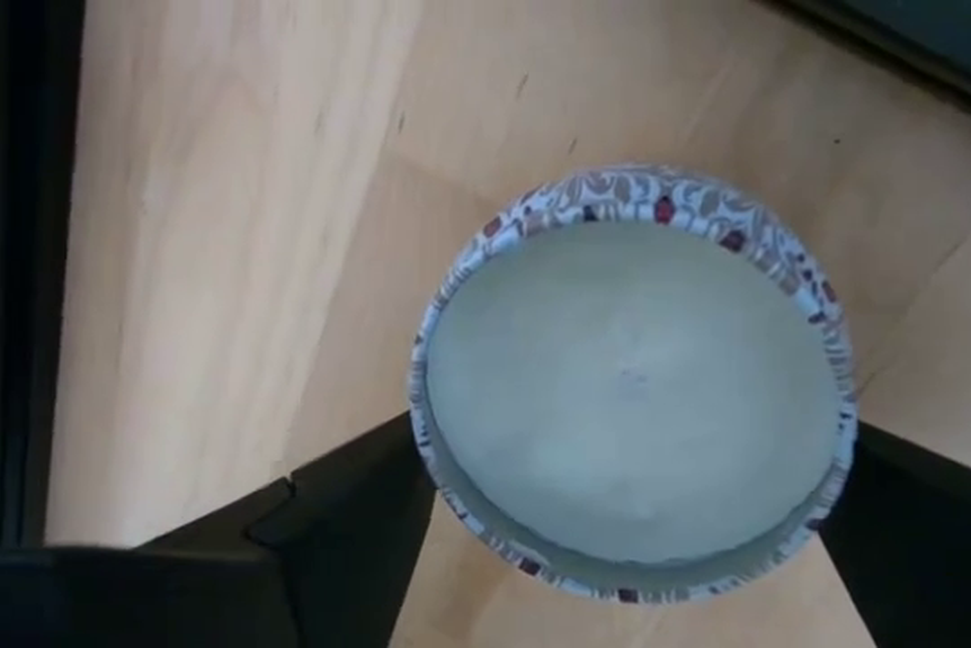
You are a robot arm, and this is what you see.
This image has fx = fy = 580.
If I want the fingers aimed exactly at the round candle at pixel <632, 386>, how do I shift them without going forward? 0 mm to the right, then 18 mm up
